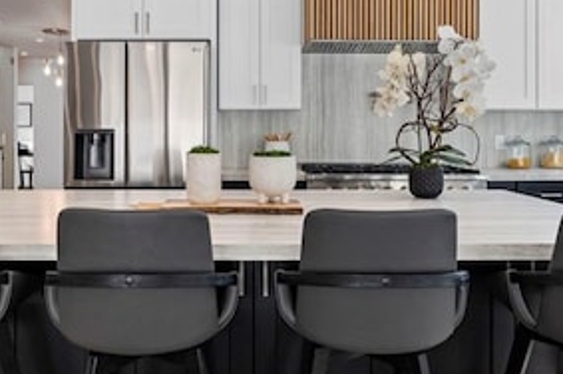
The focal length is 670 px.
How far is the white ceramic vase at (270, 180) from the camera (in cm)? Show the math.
Opposite edges: (273, 153), (273, 201)
Real span ~ 17.3 cm
Apparent span = 201 - 153 = 48 px
Distance from the camera = focal length * real span / apparent span = 670 * 17.3 / 48 = 241.5 cm
